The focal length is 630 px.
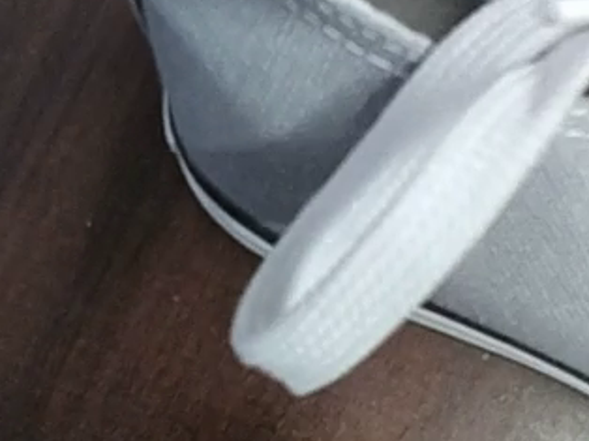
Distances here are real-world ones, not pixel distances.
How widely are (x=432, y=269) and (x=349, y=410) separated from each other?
0.220 feet

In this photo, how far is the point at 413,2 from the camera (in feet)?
0.241

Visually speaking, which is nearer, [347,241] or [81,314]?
[347,241]

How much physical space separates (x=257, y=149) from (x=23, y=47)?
0.276 feet

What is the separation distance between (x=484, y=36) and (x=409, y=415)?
3.26 inches

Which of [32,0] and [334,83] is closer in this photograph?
[334,83]

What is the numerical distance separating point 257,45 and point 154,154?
0.207 feet

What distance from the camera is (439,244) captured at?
6.6cm

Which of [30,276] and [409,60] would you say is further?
[30,276]

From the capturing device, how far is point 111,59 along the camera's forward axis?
13.6 cm

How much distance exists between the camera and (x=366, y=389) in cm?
12.5

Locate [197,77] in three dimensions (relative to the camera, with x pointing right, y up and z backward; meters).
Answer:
(-0.013, 0.019, -0.082)

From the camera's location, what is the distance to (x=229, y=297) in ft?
0.420

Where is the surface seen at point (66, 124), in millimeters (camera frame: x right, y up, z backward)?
(-51, 21, -134)

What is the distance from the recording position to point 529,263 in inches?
3.24

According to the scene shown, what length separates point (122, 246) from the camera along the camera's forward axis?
0.130m

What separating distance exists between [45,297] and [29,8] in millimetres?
70

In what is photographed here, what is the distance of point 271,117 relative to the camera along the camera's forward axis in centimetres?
8.0

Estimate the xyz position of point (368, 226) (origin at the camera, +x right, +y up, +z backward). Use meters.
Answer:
(0.008, -0.001, -0.065)

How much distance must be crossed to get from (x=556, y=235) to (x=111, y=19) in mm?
108

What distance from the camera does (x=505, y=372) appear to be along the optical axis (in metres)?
0.124
